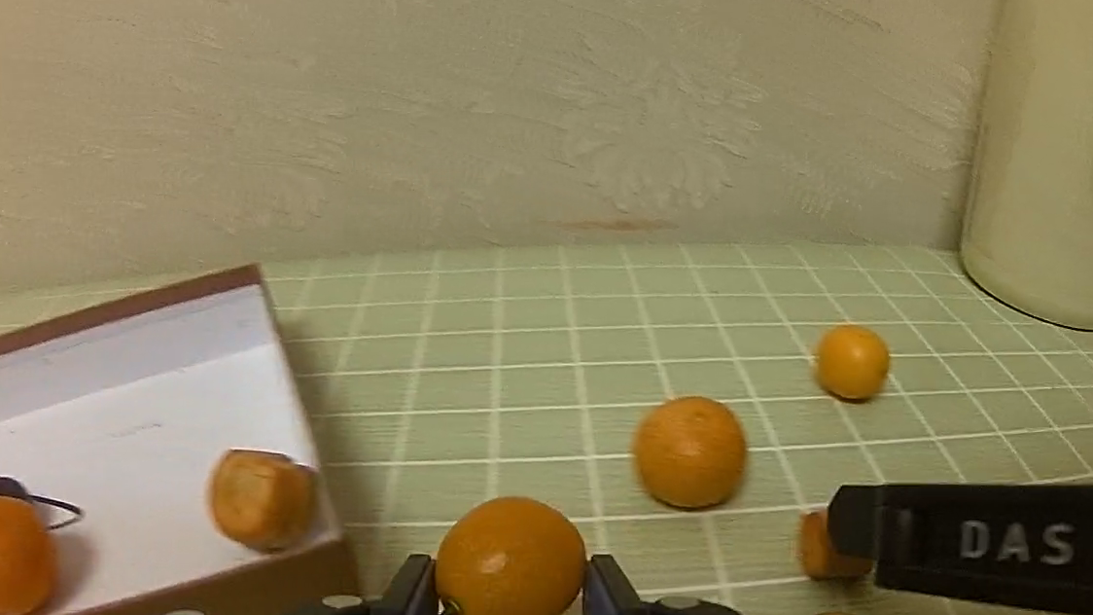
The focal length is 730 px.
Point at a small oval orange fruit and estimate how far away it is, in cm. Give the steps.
Location: (510, 582)
Endpoints: (446, 606), (576, 528)
Apparent size = sqrt((576 - 446)^2 + (606 - 528)^2) = 152 px
Actual size ≈ 3.2 cm
Distance = focal length * actual size / apparent size = 730 * 3.2 / 152 = 15.4 cm
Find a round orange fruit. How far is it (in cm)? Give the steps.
Location: (689, 452)
Endpoints: (632, 453), (748, 453)
Apparent size = 748 - 632 = 116 px
Actual size ≈ 4.0 cm
Distance = focal length * actual size / apparent size = 730 * 4.0 / 116 = 25.2 cm
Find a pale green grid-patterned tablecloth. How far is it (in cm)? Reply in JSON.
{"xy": [532, 343], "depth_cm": 35.0}
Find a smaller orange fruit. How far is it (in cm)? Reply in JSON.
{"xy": [853, 363], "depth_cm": 28.6}
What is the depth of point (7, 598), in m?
0.19
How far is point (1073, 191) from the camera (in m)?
0.31
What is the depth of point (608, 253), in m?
0.43
